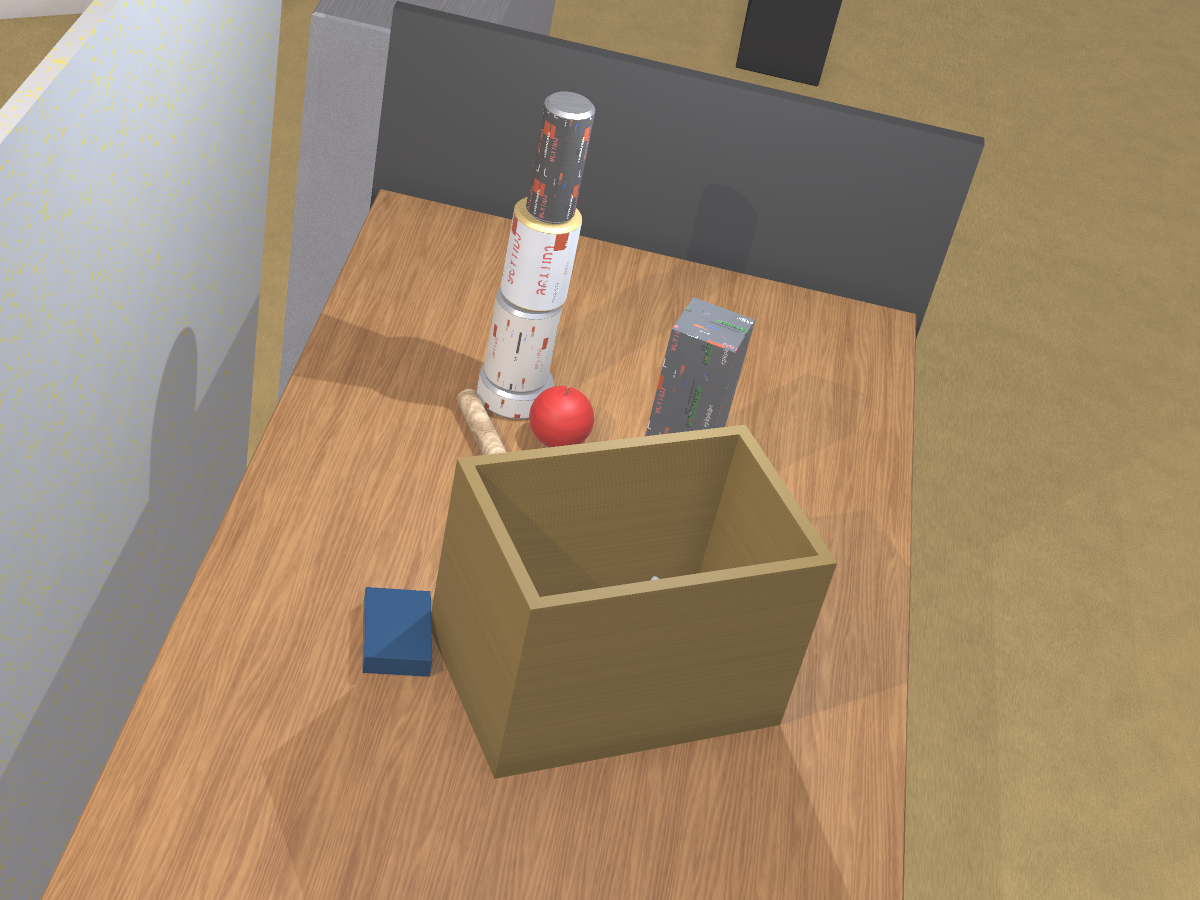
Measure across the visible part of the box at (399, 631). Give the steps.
Physical span ≈ 6.6 cm
Endpoints: (363, 631), (431, 632)
Span in the image = √((431 - 363)² + (632 - 631)²) = 68 px
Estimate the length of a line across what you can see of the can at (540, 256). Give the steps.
Physical span ≈ 7.3 cm
Endpoints: (507, 250), (573, 263)
Span in the image = √((573 - 507)² + (263 - 250)²) = 67 px
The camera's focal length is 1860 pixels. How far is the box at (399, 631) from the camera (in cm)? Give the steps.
Distance = focal length · physical span / span in the image = 1860 · 6.6 / 68 = 180.5 cm
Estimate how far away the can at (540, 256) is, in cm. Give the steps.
Distance = focal length · physical span / span in the image = 1860 · 7.3 / 67 = 202.7 cm
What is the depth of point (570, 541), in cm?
182.6
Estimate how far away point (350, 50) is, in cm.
258.9
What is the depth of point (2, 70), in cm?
375.0
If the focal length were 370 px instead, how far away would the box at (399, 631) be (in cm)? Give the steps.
Distance = focal length · physical span / span in the image = 370 · 6.6 / 68 = 35.9 cm
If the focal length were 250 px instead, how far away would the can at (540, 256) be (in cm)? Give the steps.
Distance = focal length · physical span / span in the image = 250 · 7.3 / 67 = 27.2 cm
